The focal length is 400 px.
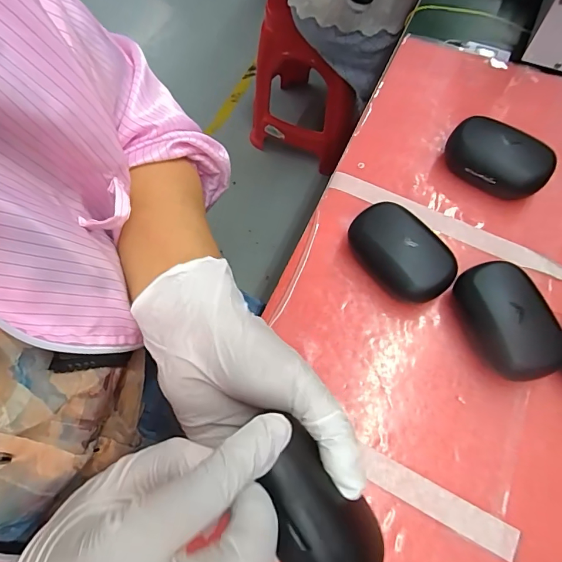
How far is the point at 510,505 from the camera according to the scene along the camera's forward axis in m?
0.259

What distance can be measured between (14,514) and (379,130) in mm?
396

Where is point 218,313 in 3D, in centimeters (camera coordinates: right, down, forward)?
(-3.2, 1.6, 20.2)

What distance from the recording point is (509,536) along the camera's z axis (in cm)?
25.2

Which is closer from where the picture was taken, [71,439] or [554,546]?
[71,439]

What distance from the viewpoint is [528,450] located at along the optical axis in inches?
10.78

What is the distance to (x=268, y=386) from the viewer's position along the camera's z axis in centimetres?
19.2

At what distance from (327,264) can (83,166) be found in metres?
0.199

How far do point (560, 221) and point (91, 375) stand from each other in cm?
38.1

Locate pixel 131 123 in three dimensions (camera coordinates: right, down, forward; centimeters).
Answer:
(-9.7, -10.2, 25.7)

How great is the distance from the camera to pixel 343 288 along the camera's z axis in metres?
0.325

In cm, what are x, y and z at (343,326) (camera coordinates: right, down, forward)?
(4.8, 3.5, 31.2)

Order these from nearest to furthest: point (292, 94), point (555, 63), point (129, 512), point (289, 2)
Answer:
point (129, 512)
point (555, 63)
point (289, 2)
point (292, 94)

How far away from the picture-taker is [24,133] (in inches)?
6.61

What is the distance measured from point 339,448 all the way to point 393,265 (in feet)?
0.501

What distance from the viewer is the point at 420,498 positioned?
26.1 cm

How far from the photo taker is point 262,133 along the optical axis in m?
1.318

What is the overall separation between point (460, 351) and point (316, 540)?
191 mm

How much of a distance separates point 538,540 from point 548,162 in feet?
0.916

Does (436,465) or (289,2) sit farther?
(289,2)

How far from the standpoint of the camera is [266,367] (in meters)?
0.193

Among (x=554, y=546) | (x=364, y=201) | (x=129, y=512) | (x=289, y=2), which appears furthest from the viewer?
(x=289, y=2)
